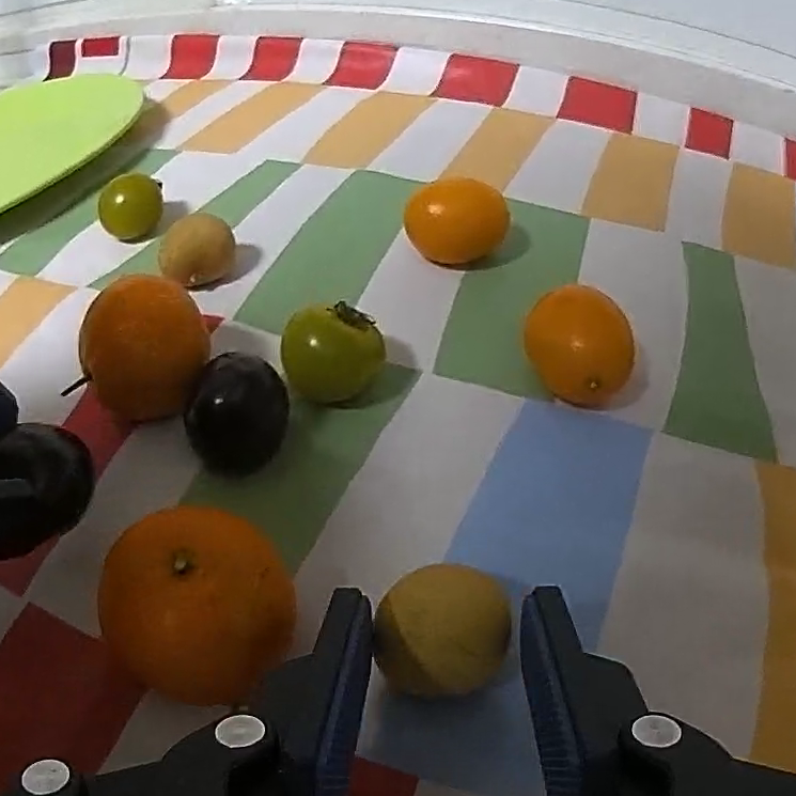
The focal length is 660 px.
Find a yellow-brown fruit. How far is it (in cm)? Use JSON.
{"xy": [441, 629], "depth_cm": 11.6}
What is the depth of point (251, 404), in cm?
15.6
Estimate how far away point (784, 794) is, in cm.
6.6
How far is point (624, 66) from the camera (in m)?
0.337
